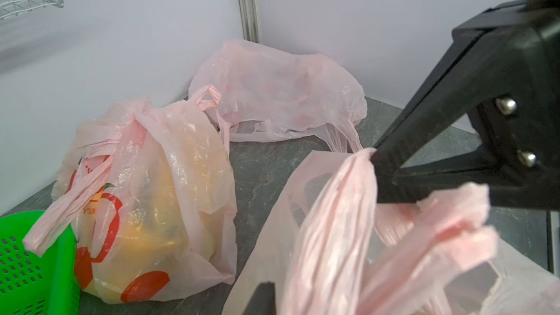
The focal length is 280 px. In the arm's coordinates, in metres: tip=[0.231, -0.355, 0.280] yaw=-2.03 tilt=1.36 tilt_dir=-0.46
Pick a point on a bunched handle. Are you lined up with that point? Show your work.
Bunched handle: pixel (329, 238)
Going straight down, the gripper lands at: (303, 297)
Gap right in the picture ≈ 0.007 m
Gap up in the picture ≈ 0.002 m
Picture right, in the arm's axes = (cos(yaw), sin(yaw)) = (cos(-2.03), sin(-2.03)) = (-0.443, -0.896)
Picture up, in the arm's axes = (-sin(yaw), cos(yaw)) = (0.896, -0.443)
Move = gap right × picture right + gap up × picture up = 0.007 × (-0.443, -0.896) + 0.002 × (0.896, -0.443) = (-0.001, -0.007) m
Target = tip + move = (0.231, -0.355) + (-0.001, -0.007) = (0.230, -0.362) m
Length of the move = √((-0.001)² + (-0.007)²) = 0.007 m
Lined up (within 0.02 m)? 0.007 < 0.02, so yes
